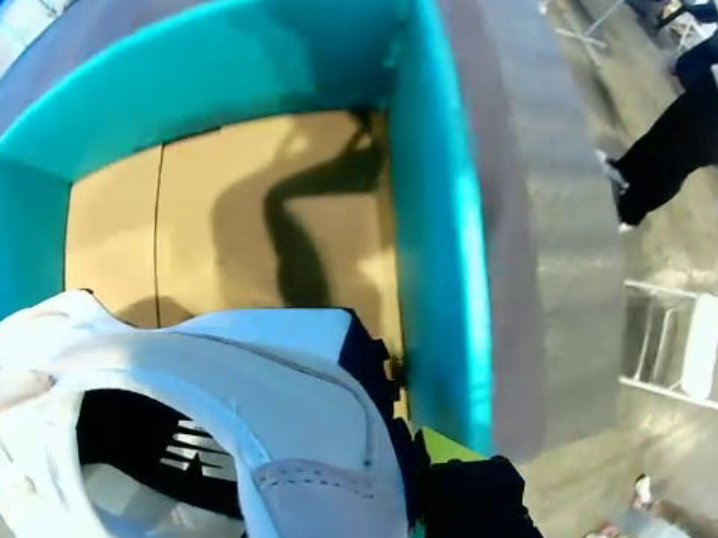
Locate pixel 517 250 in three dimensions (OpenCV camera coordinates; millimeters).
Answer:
(136, -19, 251)

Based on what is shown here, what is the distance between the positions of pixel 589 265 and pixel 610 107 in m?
1.67

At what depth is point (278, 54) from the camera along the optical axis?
0.17 metres

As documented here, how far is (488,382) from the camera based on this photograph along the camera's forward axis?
0.347ft

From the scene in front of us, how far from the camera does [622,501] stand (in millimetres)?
961

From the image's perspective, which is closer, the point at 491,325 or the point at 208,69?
the point at 208,69

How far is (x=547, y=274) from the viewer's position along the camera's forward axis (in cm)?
25.1

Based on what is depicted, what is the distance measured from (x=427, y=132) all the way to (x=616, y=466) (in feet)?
6.11

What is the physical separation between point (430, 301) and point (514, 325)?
136 millimetres

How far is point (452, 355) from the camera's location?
12.4 cm

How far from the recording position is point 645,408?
3.335 feet

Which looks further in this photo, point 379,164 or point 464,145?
point 379,164

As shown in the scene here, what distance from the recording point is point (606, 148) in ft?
3.66

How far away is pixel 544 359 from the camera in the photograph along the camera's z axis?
0.800ft

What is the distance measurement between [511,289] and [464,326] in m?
0.17

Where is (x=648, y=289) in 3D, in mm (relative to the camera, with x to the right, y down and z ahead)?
(1238, 41, 950)

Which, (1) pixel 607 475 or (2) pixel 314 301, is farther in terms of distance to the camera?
(1) pixel 607 475

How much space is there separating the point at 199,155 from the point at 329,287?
172 mm

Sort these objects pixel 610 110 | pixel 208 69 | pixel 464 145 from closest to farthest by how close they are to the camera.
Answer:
pixel 464 145, pixel 208 69, pixel 610 110

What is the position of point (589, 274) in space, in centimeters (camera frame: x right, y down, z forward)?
(22.3, -0.1, 25.2)

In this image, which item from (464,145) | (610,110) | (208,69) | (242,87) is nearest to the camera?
(464,145)

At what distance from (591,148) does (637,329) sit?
135.5 centimetres

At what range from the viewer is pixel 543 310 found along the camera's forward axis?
0.25 metres
